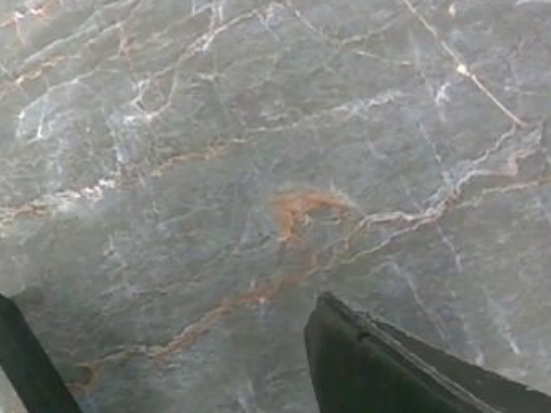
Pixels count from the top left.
Question: Between the point at (69, 95) and the point at (365, 335), which is nearer the lens?
Answer: The point at (365, 335)

Question: What depth does the camera see the point at (476, 28) at? Measure in centimeters. Roughly is fine. Say it as you would aloud.
Answer: Twenty centimetres

Question: Camera distance of the point at (466, 89)? Measure in centimeters. Roughly is fine. Say it as you would aloud.
Answer: Nineteen centimetres

Question: Let me know the depth of the point at (66, 307). Measure in centimeters. Roughly is fine. Say it as you would aloud.
Answer: Eighteen centimetres

Question: distance from camera to the point at (323, 74)? Measure in centimeters. Roughly is fine. Say it as you would aloud.
Answer: Nineteen centimetres

